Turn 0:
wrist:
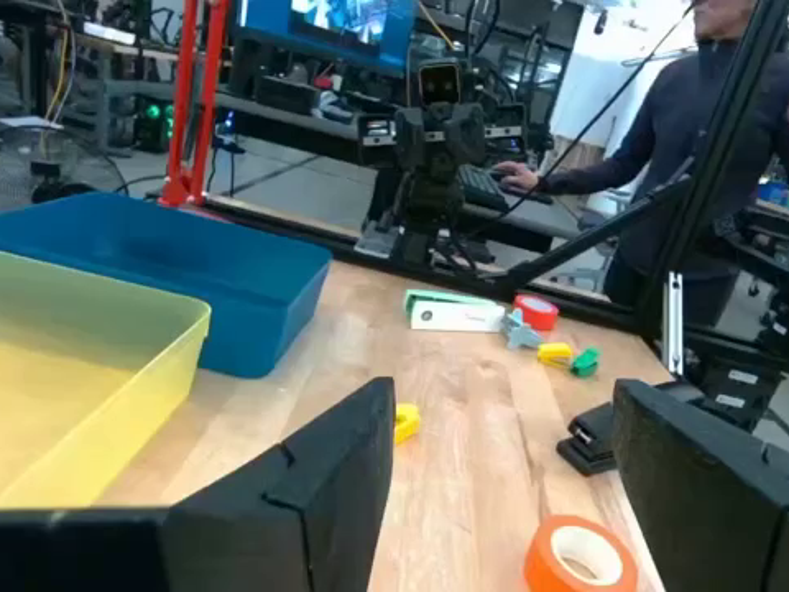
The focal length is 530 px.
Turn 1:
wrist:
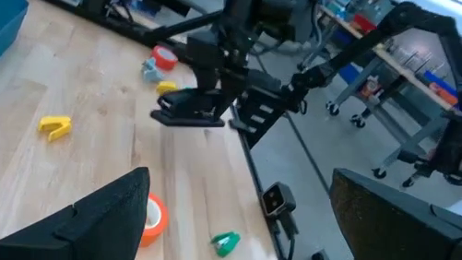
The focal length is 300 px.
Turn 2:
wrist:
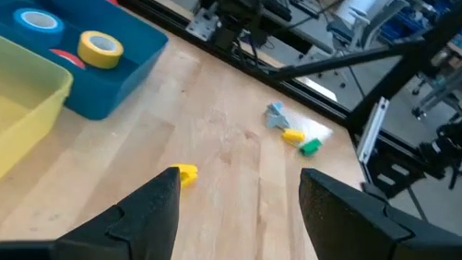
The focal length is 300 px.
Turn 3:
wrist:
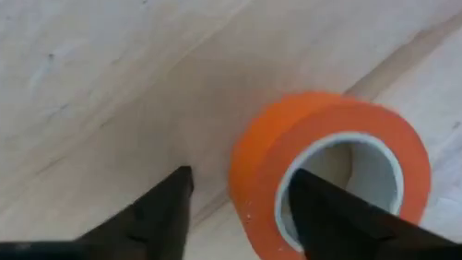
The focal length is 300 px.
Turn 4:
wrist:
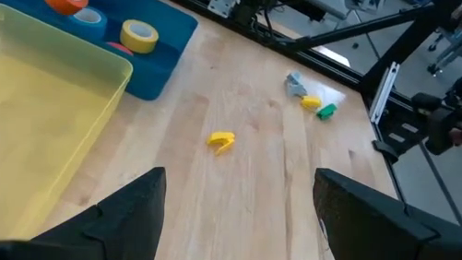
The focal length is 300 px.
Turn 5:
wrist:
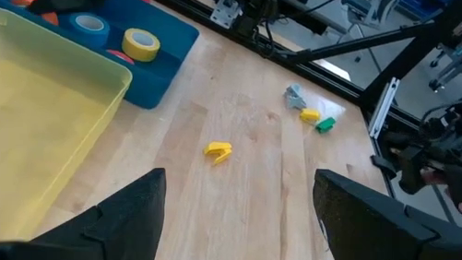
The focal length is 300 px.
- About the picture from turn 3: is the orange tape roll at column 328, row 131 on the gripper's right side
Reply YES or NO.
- YES
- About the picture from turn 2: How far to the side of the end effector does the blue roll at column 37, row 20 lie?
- About 24.9 cm left.
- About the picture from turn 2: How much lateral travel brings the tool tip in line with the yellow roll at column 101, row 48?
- Approximately 17.3 cm left.
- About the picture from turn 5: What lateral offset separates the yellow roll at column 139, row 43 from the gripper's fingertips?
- My estimate is 12.8 cm left.
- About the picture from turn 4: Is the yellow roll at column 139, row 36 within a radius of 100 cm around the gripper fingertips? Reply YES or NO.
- YES
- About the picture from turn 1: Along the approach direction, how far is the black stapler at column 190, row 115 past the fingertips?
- 30.4 cm in the pointing direction.
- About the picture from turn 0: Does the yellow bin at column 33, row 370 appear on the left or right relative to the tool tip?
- left
